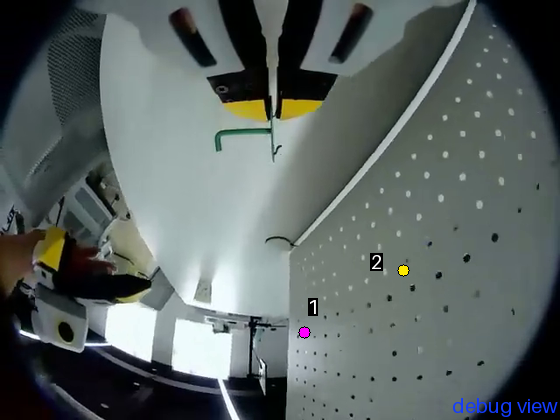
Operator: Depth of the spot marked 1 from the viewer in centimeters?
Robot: ~23.1 cm
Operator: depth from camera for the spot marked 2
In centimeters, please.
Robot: ~12.2 cm
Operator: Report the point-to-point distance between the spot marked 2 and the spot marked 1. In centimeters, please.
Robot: ~18.7 cm
